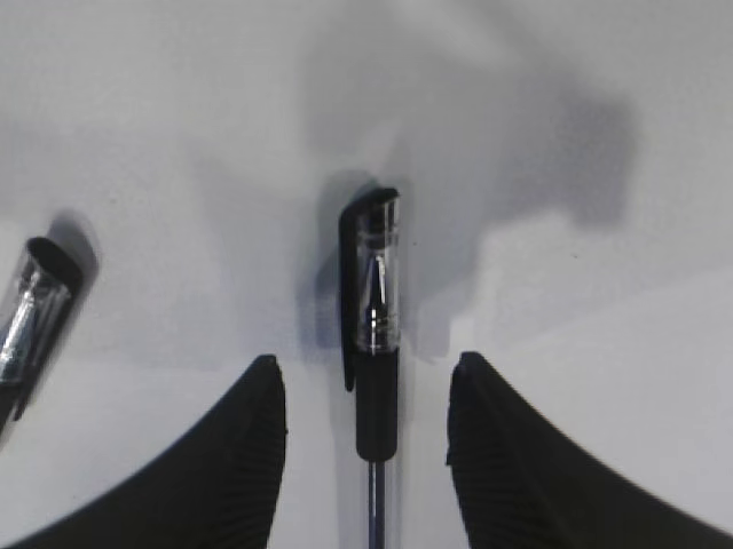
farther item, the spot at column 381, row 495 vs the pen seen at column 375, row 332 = spot at column 381, row 495
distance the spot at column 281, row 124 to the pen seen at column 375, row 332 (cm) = 5.0
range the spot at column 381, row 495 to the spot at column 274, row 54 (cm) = 11.4
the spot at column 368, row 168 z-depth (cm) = 11.9
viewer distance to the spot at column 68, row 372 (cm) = 14.0
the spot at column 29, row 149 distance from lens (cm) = 11.8
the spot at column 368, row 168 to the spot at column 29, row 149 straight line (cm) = 7.1
